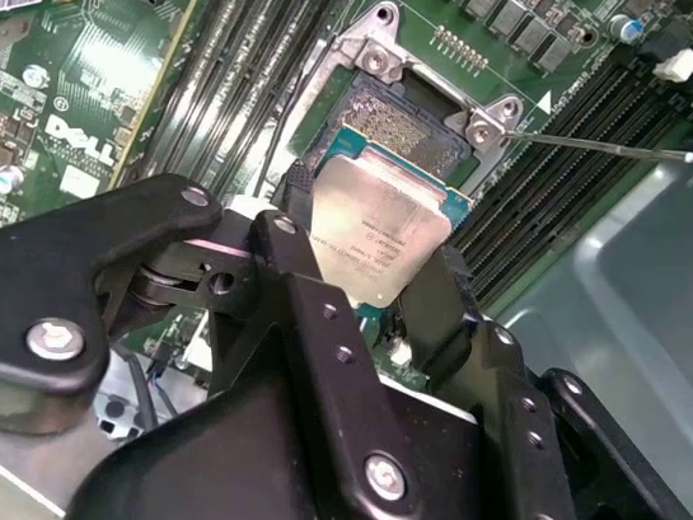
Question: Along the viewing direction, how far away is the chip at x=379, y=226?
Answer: 148 mm

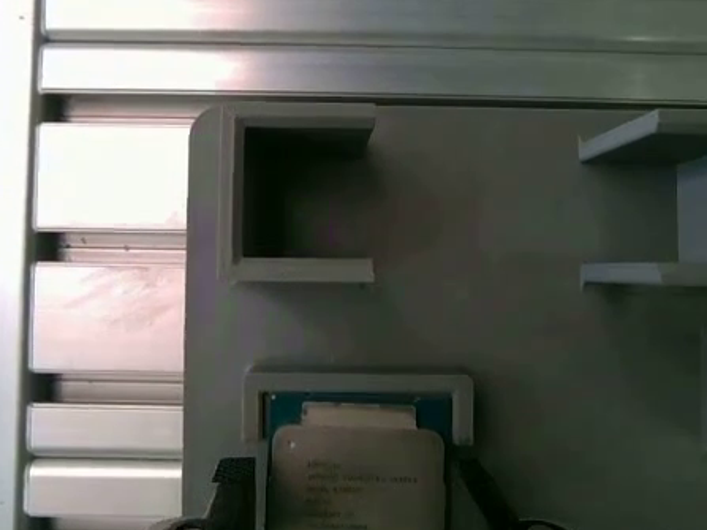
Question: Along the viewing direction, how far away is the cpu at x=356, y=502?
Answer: 155 mm

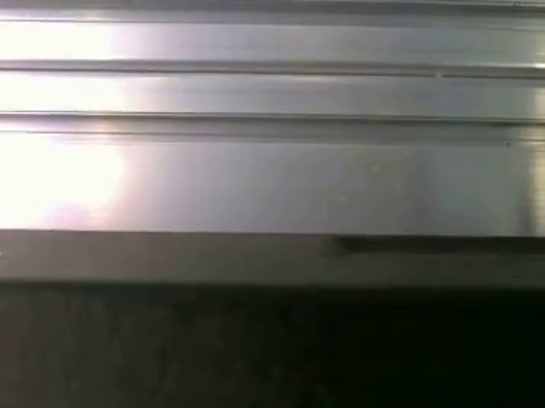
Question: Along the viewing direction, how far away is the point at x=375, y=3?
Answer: 204 mm

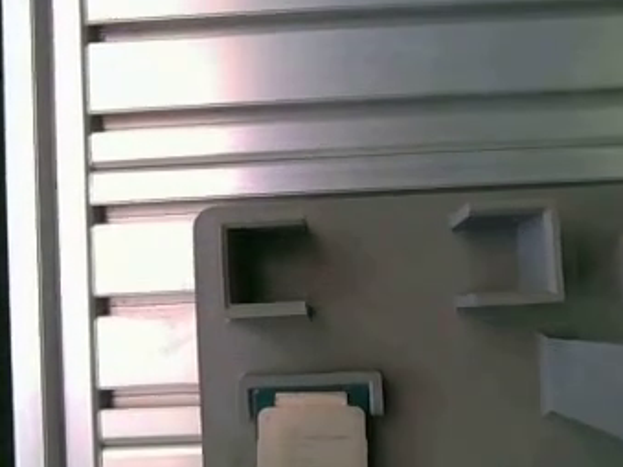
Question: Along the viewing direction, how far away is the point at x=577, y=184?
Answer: 315 mm

